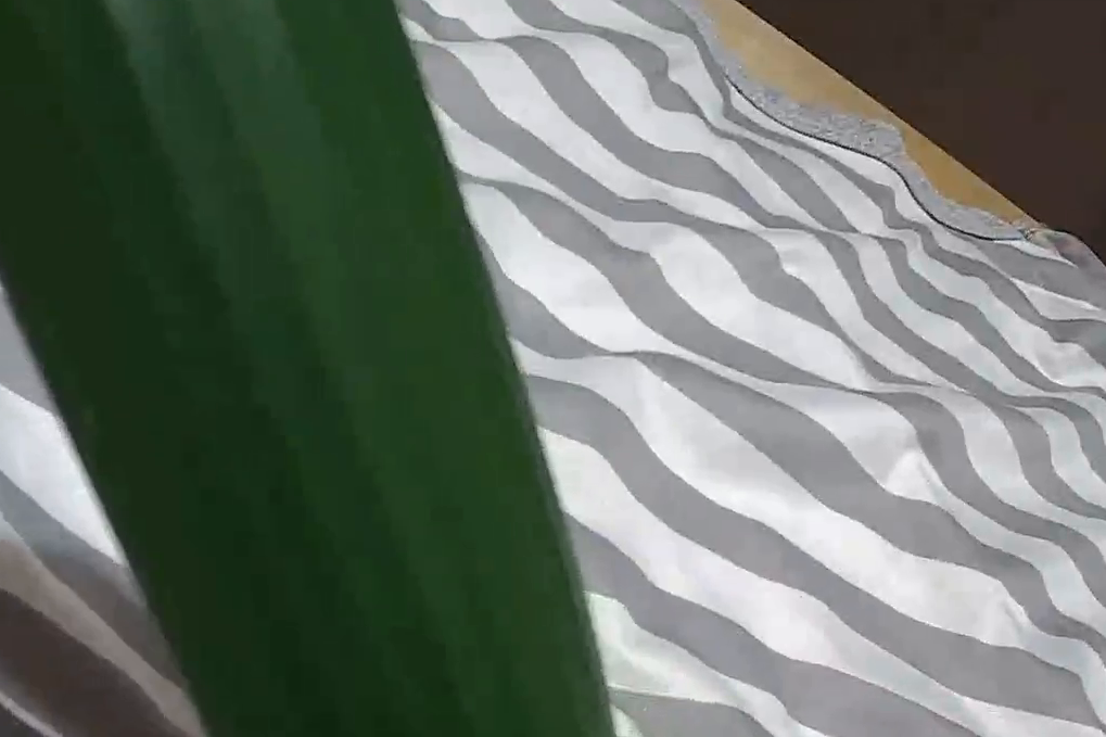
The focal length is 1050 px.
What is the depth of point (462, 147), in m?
0.264
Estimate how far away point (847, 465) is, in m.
0.266
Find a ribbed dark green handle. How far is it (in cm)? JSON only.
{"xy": [159, 52], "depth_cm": 6.0}
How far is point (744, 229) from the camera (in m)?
0.295
